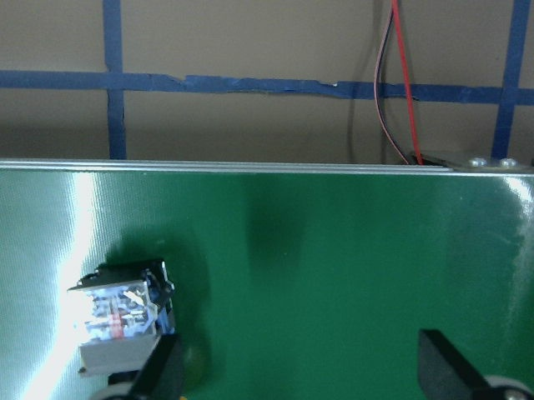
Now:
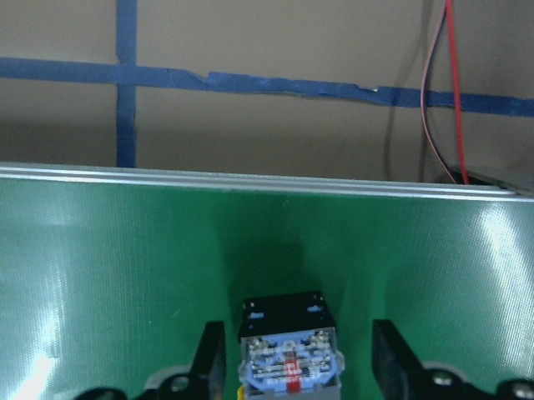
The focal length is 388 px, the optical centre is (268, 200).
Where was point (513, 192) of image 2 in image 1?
[451, 169]
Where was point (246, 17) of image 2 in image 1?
[216, 25]
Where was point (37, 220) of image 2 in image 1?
[37, 203]
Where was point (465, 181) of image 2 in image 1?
[419, 163]
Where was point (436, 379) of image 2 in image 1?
on the gripper
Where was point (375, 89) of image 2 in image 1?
[335, 84]
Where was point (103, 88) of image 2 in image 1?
[95, 93]
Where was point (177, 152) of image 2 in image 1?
[161, 147]
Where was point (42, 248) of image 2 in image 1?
[42, 227]
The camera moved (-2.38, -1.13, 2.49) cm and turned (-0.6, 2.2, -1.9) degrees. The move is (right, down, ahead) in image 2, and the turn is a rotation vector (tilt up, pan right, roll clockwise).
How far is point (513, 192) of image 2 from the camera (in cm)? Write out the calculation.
Match in image 1: (451, 169)
Lens distortion: small
With the camera's turn undone = (451, 169) rotated by (0.6, -2.2, 1.9) degrees = (434, 171)
Disparity in x = 434 - 513 = -79 px
Pixels from centre = 434 - 268 = 166 px
Depth = (focal length × move right - pixels from centre × move ahead) / disparity = (388 × (-2.38) - 166 × 2.49) / (-79) = (-923.44 - 413.34) / (-79) = -1336.78 / (-79) = 16.9 cm
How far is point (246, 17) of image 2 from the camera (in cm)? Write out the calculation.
Match in image 1: (216, 25)
Lens distortion: small
With the camera's turn undone = (216, 25) rotated by (0.6, -2.2, 1.9) degrees = (206, 17)
Disparity in x = 206 - 246 = -40 px
Pixels from centre = 206 - 268 = -62 px
Depth = (focal length × move right - pixels from centre × move ahead) / disparity = (388 × (-2.38) - (-62) × 2.49) / (-40) = (-923.44 - (-154.38)) / (-40) = -769.06 / (-40) = 19.2 cm
